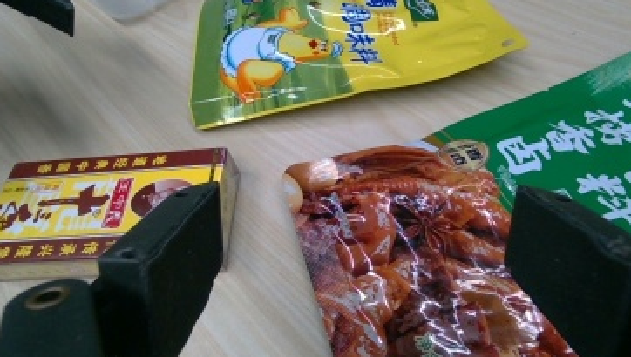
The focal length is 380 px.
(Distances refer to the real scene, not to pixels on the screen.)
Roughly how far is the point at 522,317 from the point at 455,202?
5.5 centimetres

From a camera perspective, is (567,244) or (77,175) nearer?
(567,244)

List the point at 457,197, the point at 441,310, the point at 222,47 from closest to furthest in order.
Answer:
the point at 441,310
the point at 457,197
the point at 222,47

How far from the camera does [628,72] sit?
20.3 cm

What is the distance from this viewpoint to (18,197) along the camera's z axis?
19.6 cm

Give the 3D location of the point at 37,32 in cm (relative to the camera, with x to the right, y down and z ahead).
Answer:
(-23.8, -12.6, 32.9)

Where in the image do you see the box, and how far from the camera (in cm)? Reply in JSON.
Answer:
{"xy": [89, 204], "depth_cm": 18.7}

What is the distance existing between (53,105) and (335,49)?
0.670 feet

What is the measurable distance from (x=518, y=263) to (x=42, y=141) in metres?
0.285

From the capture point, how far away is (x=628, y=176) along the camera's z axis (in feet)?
0.571

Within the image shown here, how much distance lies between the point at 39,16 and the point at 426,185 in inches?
9.30

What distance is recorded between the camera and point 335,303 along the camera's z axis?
0.540ft

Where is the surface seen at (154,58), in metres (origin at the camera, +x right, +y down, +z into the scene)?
(-0.121, -0.090, 0.286)

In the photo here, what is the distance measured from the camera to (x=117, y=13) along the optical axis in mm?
300

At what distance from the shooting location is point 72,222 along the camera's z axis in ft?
0.601

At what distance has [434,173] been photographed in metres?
0.187

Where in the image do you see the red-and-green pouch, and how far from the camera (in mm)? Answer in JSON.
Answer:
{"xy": [429, 260], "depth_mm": 164}

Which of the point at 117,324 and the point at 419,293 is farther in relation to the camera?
the point at 419,293

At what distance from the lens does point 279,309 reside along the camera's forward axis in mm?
172
